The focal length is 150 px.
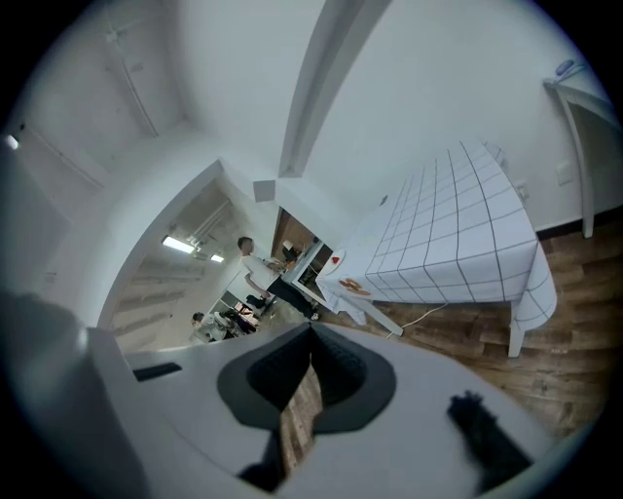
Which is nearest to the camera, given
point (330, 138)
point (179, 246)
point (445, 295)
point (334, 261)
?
point (445, 295)

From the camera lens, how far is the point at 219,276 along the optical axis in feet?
15.930

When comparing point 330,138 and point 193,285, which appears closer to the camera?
point 330,138

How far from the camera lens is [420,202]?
40.0 centimetres

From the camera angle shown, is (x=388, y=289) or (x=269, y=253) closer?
(x=388, y=289)

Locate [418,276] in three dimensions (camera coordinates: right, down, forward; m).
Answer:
(0.223, 0.061, 0.273)

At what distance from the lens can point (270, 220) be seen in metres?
2.455

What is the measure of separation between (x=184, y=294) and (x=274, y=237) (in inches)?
177.32

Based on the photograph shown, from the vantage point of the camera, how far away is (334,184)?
113.1 cm

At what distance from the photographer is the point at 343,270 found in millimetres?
563

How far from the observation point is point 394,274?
32.1cm

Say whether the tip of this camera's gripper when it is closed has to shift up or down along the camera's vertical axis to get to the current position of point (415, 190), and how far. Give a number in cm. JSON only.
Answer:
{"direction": "up", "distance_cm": 27.2}

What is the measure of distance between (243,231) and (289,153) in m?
4.480

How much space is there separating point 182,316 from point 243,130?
6106 mm

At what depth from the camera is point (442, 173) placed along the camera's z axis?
0.369 m

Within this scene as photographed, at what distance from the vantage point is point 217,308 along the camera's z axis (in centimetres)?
464.8

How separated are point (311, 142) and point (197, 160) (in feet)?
3.854

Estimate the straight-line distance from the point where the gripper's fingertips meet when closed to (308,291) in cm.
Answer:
159.4

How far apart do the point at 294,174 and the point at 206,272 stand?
536.2cm

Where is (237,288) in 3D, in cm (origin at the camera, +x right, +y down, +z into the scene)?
(-280.6, 151.1, 494.0)

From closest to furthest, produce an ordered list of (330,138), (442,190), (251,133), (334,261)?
1. (442,190)
2. (334,261)
3. (330,138)
4. (251,133)

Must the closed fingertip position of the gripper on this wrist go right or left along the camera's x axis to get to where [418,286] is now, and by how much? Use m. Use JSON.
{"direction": "right", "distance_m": 0.250}

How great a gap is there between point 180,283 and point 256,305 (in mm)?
2777

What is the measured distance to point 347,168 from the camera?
930 millimetres

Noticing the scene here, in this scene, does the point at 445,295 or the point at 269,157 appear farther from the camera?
the point at 269,157

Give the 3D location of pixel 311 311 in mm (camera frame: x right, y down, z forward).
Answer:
(-44, 1049, 2315)

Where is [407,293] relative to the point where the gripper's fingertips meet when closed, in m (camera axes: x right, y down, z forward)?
(0.260, 0.072, 0.243)
